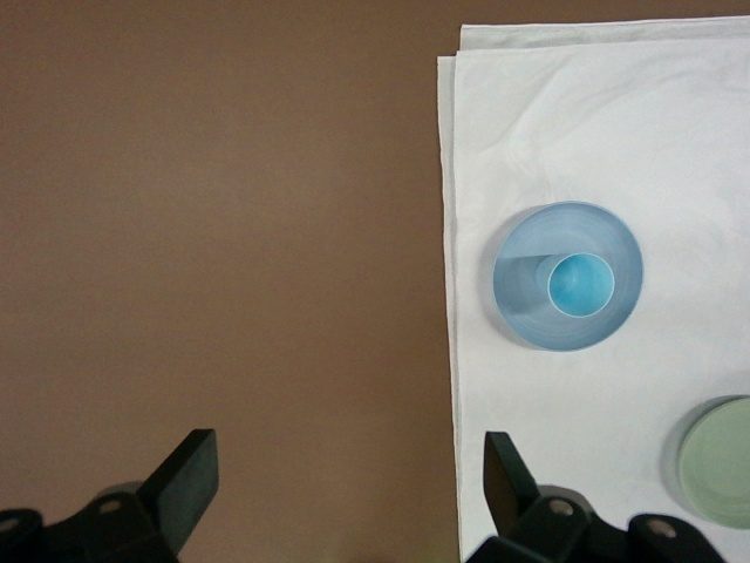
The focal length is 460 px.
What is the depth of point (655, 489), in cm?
65.4
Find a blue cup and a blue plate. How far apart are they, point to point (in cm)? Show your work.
Blue cup: pixel (580, 285), depth ~ 57.5 cm
Blue plate: pixel (527, 264), depth ~ 60.4 cm
Gap in the image plane ~ 6.4 cm
Depth gap = 60.4 - 57.5 = 2.9 cm
Total distance = sqrt(gap in the image plane**2 + depth gap**2) = sqrt(6.4**2 + 2.9**2) = 7.0 cm
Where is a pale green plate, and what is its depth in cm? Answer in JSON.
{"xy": [721, 463], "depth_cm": 64.2}
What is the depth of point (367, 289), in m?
0.618
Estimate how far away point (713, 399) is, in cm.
63.4
